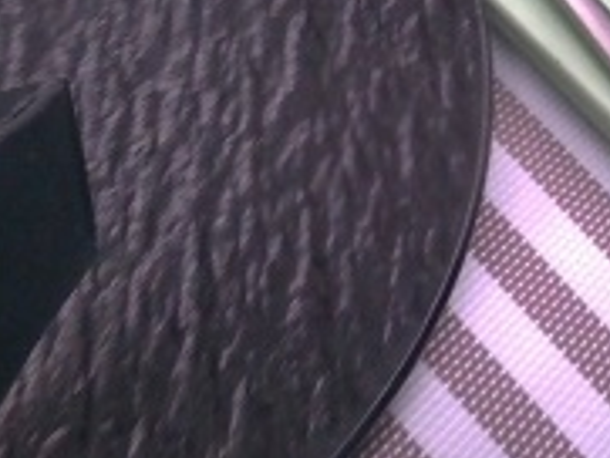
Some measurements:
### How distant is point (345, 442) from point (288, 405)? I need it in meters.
0.011 meters

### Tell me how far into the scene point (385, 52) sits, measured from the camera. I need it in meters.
Roughly 0.141 meters.

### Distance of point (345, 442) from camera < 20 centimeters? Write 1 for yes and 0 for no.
1

